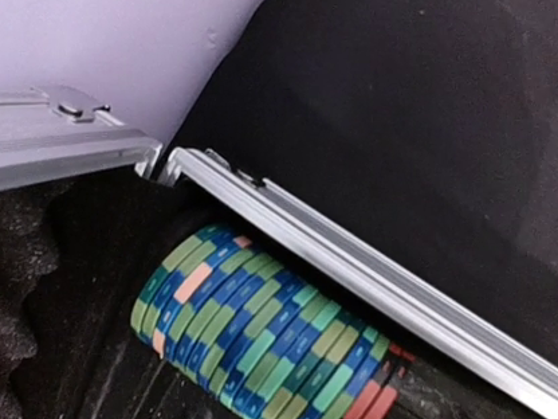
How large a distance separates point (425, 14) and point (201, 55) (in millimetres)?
76

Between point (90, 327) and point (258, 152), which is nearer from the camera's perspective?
point (90, 327)

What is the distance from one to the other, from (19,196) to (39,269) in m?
0.028

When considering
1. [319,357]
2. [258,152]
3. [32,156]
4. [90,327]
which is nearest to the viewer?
[32,156]

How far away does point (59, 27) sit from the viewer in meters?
0.097

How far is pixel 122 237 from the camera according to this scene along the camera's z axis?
10.7cm

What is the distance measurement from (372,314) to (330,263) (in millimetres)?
21

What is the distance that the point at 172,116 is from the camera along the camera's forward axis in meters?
0.159

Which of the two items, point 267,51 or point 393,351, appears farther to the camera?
point 267,51

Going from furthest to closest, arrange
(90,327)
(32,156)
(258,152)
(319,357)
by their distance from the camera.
(258,152) → (90,327) → (319,357) → (32,156)

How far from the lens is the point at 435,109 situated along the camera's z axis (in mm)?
116

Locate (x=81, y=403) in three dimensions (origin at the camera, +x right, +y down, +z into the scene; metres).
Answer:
(-0.061, 0.059, 0.123)

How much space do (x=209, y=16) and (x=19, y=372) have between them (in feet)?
0.435

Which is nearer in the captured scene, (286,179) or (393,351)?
(393,351)

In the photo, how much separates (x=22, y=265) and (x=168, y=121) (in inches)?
3.00

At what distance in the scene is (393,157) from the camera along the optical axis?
0.122 metres

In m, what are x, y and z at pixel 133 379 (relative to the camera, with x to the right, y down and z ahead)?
(-0.046, 0.052, 0.131)

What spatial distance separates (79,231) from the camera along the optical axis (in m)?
0.110

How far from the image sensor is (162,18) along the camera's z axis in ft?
0.408

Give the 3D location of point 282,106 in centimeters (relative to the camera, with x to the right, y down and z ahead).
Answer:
(0.1, -3.0, 13.2)

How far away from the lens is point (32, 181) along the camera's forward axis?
0.069 meters

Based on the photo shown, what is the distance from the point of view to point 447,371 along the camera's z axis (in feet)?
0.331

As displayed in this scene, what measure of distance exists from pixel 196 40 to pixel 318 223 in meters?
0.075
